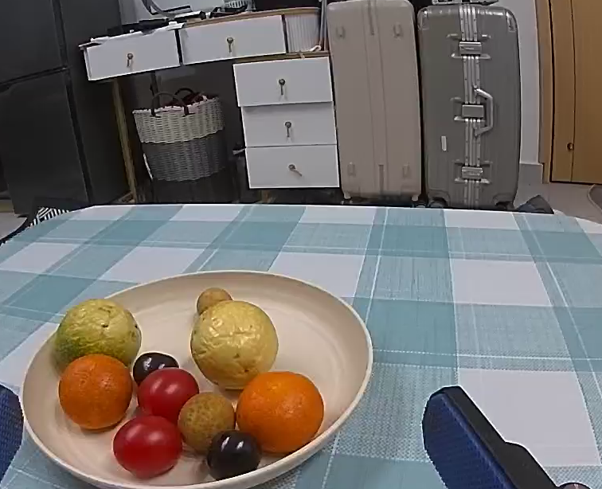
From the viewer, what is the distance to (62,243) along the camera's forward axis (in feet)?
1.634

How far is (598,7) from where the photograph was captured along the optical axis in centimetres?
162.5

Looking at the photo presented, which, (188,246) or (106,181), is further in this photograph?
(106,181)

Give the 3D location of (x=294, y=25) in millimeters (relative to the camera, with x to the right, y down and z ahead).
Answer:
(-4, -750, 1568)

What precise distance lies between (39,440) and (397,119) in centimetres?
156.2

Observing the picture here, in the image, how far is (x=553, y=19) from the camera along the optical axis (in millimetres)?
1707

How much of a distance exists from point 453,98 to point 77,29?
148.8cm

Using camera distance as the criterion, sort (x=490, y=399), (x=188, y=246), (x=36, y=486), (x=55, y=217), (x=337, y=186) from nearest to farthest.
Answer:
(x=36, y=486) < (x=490, y=399) < (x=188, y=246) < (x=55, y=217) < (x=337, y=186)

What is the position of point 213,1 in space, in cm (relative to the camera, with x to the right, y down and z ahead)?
(-34.4, -104.2, 188.7)

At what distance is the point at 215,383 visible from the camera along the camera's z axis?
0.245 metres

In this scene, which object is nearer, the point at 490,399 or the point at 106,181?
the point at 490,399

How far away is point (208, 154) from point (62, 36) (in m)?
0.790

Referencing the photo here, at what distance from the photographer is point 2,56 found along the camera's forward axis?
1741mm

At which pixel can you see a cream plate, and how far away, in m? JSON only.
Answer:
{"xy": [328, 320], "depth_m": 0.300}

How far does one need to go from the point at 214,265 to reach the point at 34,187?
1.964 meters

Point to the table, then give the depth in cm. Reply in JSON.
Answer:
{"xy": [559, 344], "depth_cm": 27.9}

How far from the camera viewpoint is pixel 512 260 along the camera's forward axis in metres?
0.390

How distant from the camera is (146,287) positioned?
0.331 meters

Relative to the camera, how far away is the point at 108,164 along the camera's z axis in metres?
1.992
